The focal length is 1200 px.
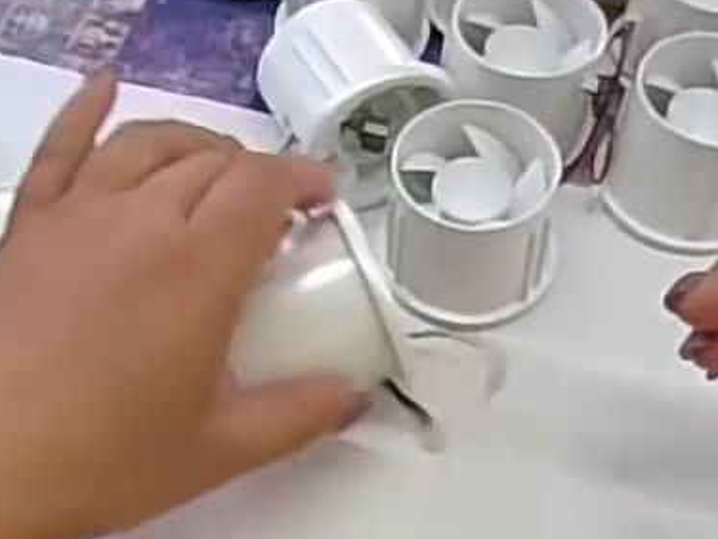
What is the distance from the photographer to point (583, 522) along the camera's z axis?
0.377m

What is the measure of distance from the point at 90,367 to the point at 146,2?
0.238 meters

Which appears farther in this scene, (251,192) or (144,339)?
(251,192)

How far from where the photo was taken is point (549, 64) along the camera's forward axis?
1.364ft

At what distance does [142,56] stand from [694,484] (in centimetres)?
24.9

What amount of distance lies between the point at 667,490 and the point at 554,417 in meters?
0.039

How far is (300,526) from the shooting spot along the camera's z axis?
0.375m

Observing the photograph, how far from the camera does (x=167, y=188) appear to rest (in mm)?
318

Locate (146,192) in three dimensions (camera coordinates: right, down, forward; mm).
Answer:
(-56, -20, 316)

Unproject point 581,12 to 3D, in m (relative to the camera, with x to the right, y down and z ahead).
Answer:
(0.077, -0.089, 0.420)

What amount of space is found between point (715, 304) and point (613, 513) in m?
0.099

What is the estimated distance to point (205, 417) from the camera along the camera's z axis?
0.300 meters

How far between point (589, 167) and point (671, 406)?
0.089 metres

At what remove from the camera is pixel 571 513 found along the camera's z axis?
37.9 centimetres

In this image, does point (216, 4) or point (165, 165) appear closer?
point (165, 165)

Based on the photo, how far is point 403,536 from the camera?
1.240 ft

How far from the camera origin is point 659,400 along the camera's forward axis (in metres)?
0.387

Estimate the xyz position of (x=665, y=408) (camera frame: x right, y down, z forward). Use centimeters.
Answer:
(9.4, 4.2, 38.6)

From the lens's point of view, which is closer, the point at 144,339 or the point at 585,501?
the point at 144,339

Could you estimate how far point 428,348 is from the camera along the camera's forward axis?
0.395 meters

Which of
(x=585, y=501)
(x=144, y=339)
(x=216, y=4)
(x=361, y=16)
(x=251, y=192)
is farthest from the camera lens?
(x=216, y=4)

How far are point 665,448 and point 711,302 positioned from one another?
0.091 metres

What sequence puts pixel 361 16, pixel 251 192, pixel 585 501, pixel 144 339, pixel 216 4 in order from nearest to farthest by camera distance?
pixel 144 339
pixel 251 192
pixel 585 501
pixel 361 16
pixel 216 4
